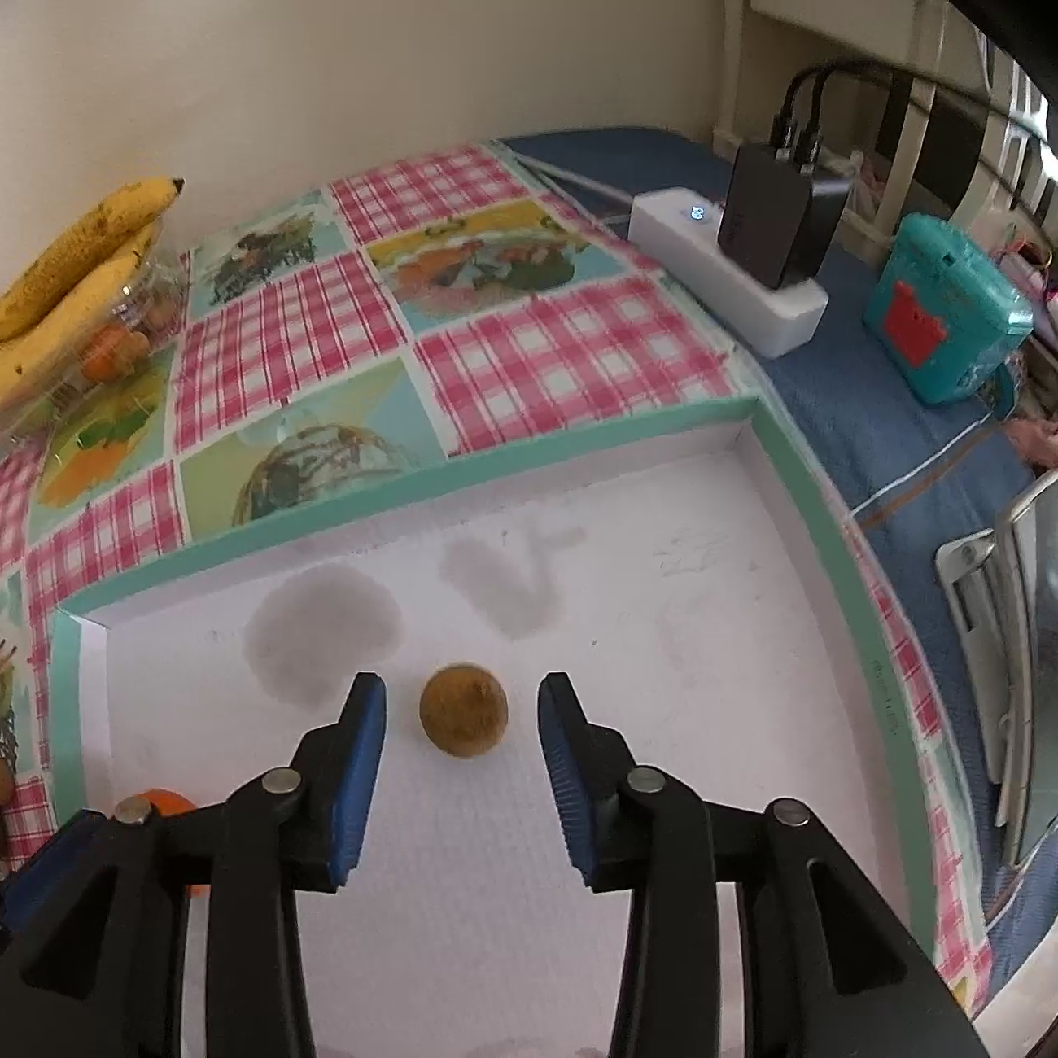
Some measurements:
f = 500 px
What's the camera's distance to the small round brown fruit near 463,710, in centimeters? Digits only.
13.4
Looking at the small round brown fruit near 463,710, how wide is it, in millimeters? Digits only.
26
